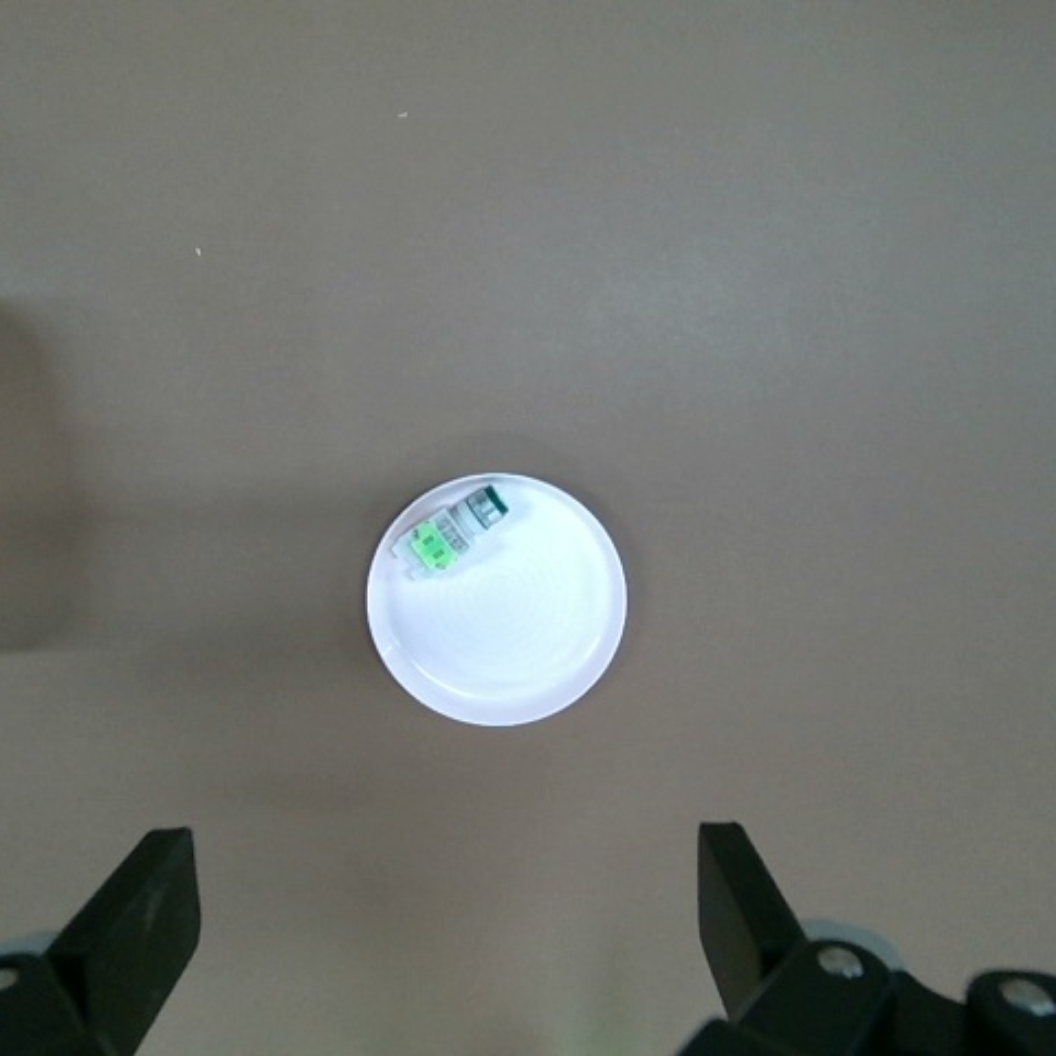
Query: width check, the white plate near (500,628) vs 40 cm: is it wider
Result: No
